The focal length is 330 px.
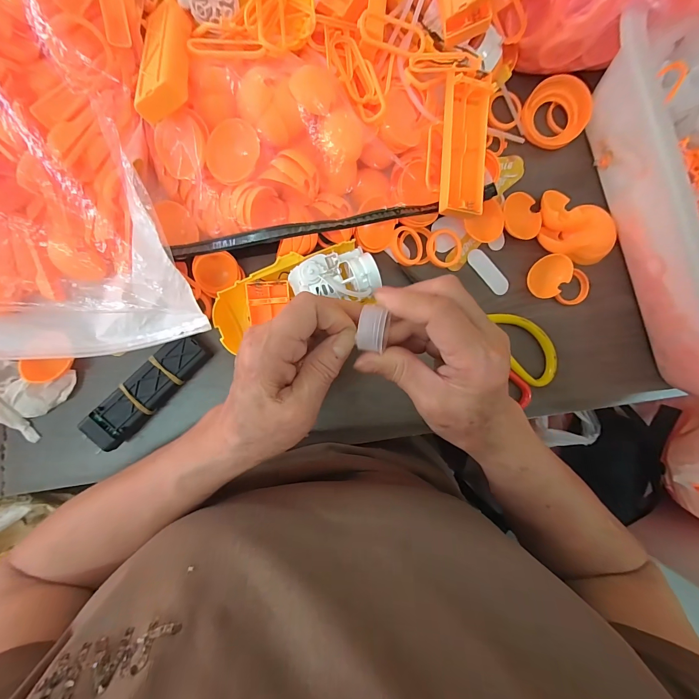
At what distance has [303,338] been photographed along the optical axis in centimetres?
18.1

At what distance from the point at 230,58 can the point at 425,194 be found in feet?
0.560

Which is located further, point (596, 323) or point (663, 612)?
point (596, 323)

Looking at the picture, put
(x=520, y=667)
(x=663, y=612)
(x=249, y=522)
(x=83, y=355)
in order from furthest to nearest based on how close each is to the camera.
(x=83, y=355)
(x=663, y=612)
(x=249, y=522)
(x=520, y=667)

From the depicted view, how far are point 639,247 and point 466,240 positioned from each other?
0.509ft

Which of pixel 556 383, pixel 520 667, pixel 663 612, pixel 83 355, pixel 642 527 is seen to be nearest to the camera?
pixel 520 667

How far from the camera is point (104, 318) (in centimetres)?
27.0

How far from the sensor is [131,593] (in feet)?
0.554

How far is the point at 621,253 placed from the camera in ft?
1.070

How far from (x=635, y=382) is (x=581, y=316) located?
0.298 feet

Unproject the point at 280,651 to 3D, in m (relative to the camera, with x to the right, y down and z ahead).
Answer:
(-0.030, 0.132, 0.145)

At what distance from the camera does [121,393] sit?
0.267 meters

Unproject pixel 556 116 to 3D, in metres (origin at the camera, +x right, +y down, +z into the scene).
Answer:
(0.203, -0.228, 0.325)

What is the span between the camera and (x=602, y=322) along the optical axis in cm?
32.7

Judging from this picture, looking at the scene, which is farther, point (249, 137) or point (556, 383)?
point (556, 383)

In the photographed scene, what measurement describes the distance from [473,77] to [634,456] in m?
0.553

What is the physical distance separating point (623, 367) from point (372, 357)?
298 mm

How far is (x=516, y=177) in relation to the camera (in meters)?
0.317

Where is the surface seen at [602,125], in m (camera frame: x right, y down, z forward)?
(0.228, -0.201, 0.298)

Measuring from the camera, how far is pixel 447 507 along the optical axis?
0.729ft

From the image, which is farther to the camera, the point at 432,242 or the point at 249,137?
the point at 432,242

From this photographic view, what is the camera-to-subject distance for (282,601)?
0.157 meters

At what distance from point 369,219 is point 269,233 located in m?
0.078
